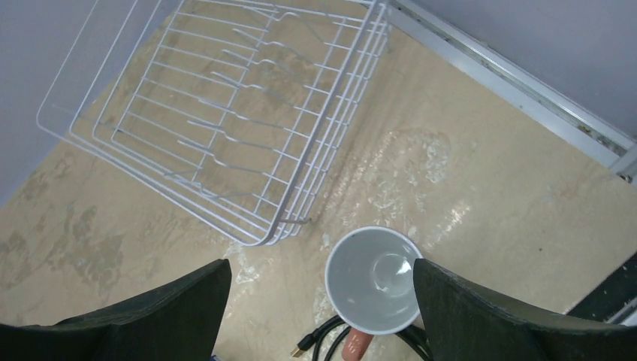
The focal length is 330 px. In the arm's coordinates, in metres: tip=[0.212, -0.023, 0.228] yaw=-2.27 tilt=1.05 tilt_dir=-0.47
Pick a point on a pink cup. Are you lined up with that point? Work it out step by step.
Pink cup: at (373, 280)
Spot straight below the gripper: (397, 270)
Error right in the image ≈ -0.025 m
Error up in the image ≈ -0.011 m
Image right, in the arm's axes = (cos(yaw), sin(yaw)) = (cos(-2.27), sin(-2.27)) = (-0.644, -0.765)
Image up, in the arm's axes = (-sin(yaw), cos(yaw)) = (0.765, -0.644)
Move = error right × image right + error up × image up = -0.025 × (-0.644, -0.765) + (-0.011) × (0.765, -0.644) = (0.008, 0.026) m
New position = tip + move = (0.212, -0.023) + (0.008, 0.026) = (0.220, 0.003) m
Length of the move = √(0.008² + 0.026²) = 0.027 m
Lined up (within 0.02 m)? 0.027 ≥ 0.02, so no
